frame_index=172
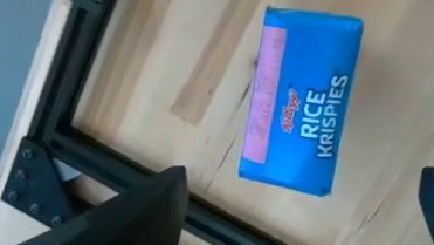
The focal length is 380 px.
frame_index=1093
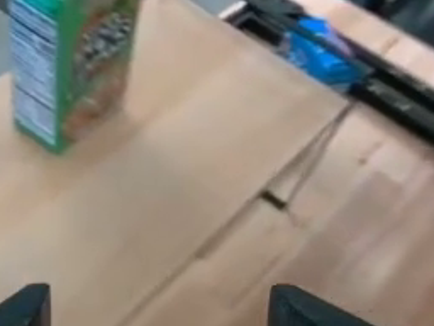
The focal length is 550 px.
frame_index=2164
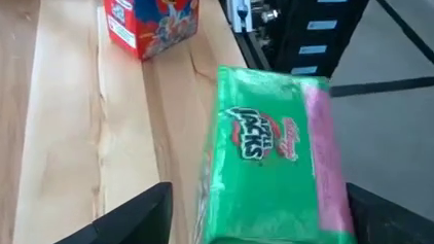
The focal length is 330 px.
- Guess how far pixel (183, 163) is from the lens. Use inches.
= 9.4
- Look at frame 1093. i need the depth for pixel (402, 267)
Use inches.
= 22.7
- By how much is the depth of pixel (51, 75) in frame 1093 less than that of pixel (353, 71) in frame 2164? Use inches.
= 55.0
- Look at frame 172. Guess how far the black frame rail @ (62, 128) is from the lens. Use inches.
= 12.4
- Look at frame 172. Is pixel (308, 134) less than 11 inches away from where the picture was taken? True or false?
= True
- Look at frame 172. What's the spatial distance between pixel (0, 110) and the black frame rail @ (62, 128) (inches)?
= 30.2
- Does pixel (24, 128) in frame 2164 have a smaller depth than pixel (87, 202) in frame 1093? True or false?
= True
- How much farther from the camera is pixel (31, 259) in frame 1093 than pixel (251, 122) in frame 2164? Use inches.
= 8.0
